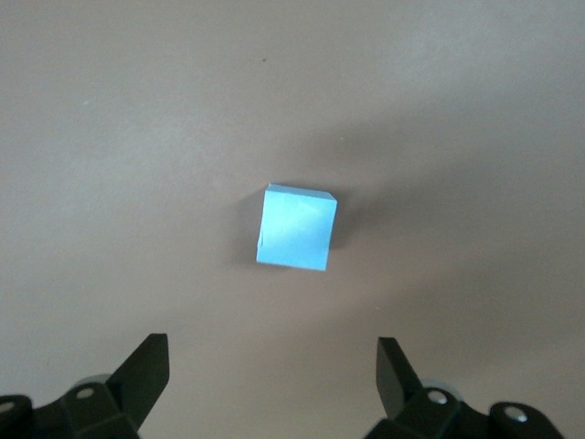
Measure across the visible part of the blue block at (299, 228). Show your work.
True span ≈ 5.9 cm
Opposite edges: (261, 222), (331, 233)
Span in the image = √((331 − 261)² + (233 − 222)²) = 71 px
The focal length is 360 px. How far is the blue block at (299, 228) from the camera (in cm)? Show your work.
Depth = focal length × true span / span in the image = 360 × 5.9 / 71 = 29.9 cm
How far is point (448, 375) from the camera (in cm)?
39.7
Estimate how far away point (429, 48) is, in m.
0.327
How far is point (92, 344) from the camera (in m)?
0.367
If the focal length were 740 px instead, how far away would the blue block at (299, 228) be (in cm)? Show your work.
Depth = focal length × true span / span in the image = 740 × 5.9 / 71 = 61.5 cm
